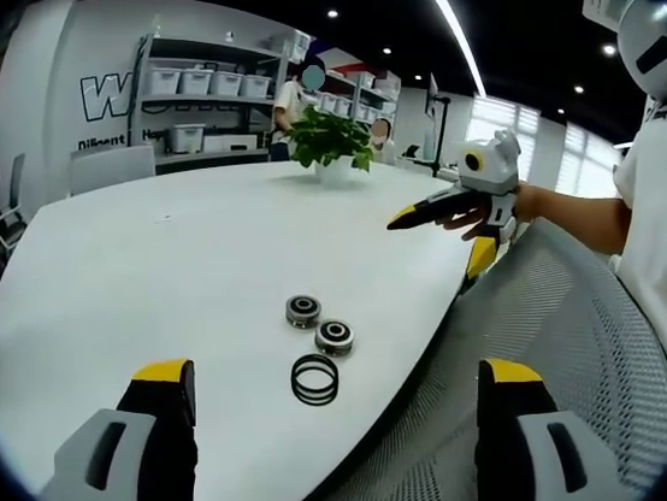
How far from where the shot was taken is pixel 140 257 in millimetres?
352

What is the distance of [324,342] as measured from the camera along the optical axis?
0.813 ft

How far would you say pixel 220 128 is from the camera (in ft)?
8.003

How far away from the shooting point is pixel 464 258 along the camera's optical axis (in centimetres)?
51.9

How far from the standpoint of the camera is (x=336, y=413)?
190mm

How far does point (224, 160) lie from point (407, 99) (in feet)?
15.356

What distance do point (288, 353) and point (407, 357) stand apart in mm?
130

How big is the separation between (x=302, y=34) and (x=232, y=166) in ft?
7.782

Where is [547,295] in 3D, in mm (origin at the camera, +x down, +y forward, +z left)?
(46, 184, -210)

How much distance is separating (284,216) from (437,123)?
5292 mm

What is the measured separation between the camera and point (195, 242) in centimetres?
42.8

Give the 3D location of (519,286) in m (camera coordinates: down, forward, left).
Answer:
(0.043, 0.243, -0.220)

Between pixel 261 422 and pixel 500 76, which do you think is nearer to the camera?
pixel 261 422

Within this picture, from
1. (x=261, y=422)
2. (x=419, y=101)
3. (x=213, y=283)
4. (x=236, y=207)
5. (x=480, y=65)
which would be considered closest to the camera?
(x=261, y=422)

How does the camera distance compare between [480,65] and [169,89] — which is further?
[480,65]

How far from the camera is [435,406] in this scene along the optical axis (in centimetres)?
20.4

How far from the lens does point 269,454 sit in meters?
0.145

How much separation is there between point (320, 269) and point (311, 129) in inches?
25.83

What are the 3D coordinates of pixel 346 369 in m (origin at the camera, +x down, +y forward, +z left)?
(0.120, 0.237, -0.012)

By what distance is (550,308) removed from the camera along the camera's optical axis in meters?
0.167

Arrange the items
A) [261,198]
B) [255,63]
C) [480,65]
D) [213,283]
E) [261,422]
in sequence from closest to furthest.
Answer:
[261,422] → [213,283] → [261,198] → [255,63] → [480,65]

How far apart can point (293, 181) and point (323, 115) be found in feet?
0.957

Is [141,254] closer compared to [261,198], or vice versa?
[141,254]
